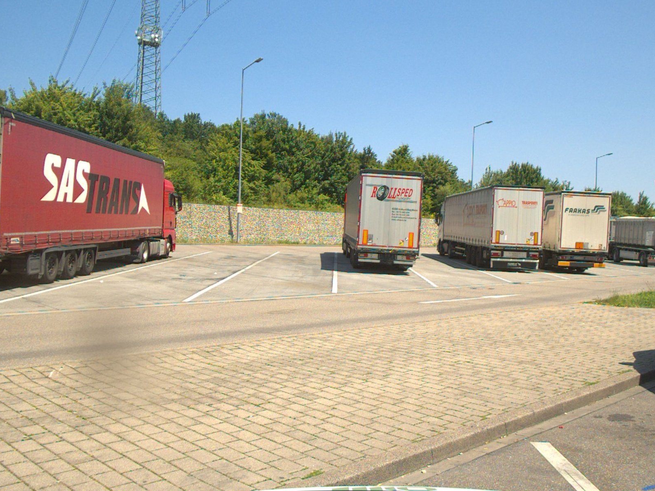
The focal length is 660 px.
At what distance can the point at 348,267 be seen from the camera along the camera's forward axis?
29694 mm

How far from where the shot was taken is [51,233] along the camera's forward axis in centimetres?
1751

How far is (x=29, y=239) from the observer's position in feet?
53.7

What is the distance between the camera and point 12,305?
1393 centimetres

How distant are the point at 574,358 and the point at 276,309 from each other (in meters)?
7.29

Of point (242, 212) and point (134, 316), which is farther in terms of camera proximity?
point (242, 212)

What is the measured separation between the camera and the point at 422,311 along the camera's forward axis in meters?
13.9

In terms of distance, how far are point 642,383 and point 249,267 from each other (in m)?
20.4

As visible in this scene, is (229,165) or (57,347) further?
(229,165)

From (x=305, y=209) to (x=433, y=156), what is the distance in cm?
2512

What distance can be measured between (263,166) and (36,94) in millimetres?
18390

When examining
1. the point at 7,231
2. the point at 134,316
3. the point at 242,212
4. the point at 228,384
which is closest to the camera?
the point at 228,384

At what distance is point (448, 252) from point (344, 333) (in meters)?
34.6

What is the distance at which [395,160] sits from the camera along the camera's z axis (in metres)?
64.3

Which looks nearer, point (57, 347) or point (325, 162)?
point (57, 347)

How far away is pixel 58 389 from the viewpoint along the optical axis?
236 inches

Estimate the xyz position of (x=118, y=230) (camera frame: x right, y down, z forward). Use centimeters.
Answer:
(-707, -49, 2261)

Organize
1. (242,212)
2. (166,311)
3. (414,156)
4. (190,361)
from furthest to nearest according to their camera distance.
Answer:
(414,156), (242,212), (166,311), (190,361)

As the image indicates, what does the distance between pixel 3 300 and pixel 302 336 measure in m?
8.63

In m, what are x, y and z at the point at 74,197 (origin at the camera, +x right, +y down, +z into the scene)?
(-7.14, -1.30, 18.93)

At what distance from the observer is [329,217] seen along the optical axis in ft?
183

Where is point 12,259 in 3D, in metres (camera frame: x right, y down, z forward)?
(-7.75, 0.32, 16.55)

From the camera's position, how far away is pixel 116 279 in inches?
784
